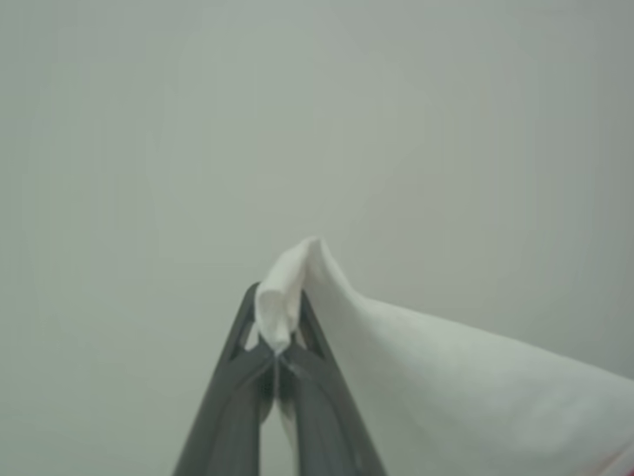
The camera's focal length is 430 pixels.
Query: Work out how far pixel (533, 46) is from the camera's viewpoint. Reply in plain English.
Result: Pixel (533, 46) sits about 0.634 m away.
Query: What's the distance from my viewpoint to pixel (545, 54)? Reply in plain English.
Result: I'd say 0.638 m.
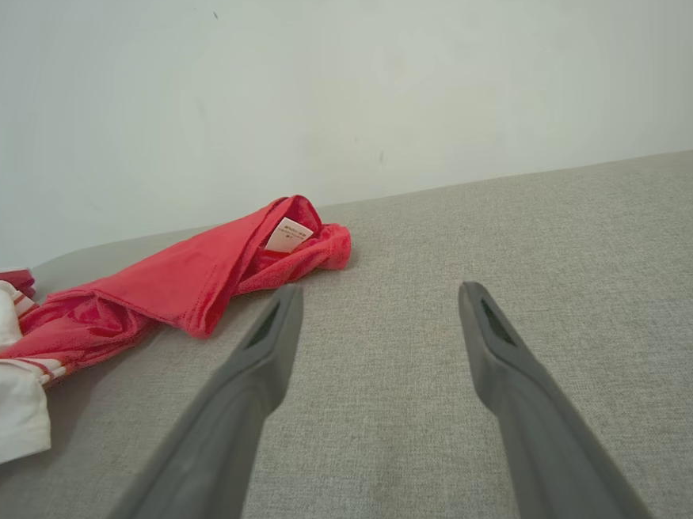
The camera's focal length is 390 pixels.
Query: Work out how far pixel (13, 224) is from the camera's viewpoint. Reply in plain English.
Result: Pixel (13, 224) sits about 0.899 m away.
Query: What's the distance from my viewpoint to pixel (573, 270)? Reply in plain English.
Result: I'd say 0.236 m.
